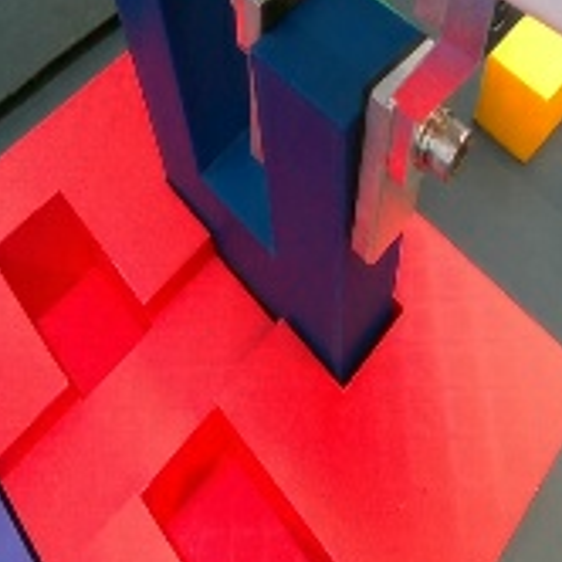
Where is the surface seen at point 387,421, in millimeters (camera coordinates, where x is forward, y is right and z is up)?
(181, 37, -36)

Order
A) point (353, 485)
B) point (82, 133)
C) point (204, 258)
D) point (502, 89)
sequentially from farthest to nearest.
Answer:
point (502, 89), point (82, 133), point (204, 258), point (353, 485)

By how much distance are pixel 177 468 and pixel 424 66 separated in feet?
0.462

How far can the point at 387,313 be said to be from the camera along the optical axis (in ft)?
0.654

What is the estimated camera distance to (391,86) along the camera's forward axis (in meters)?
0.113

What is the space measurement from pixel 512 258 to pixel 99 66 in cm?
26.2

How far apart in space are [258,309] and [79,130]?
0.107 m

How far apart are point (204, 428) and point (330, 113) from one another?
114 mm

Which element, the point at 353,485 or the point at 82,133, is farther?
the point at 82,133

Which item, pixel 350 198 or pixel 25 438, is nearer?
pixel 350 198

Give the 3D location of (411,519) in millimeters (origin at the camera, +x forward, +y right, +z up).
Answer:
(168, 42, -57)

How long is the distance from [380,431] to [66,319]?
157 millimetres

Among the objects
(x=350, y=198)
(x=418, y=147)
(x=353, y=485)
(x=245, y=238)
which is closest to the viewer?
(x=418, y=147)

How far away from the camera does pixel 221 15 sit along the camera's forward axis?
172 mm

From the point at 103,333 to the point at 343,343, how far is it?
127 millimetres

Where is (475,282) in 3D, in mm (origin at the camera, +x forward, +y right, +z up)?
(200, 74, 0)

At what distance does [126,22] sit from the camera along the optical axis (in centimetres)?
17.9

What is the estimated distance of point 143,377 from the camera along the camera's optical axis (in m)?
0.203

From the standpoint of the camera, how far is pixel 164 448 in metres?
0.192

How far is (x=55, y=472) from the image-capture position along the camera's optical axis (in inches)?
7.50

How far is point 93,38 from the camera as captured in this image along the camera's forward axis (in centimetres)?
35.1

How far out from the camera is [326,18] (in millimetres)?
131

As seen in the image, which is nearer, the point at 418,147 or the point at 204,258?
the point at 418,147
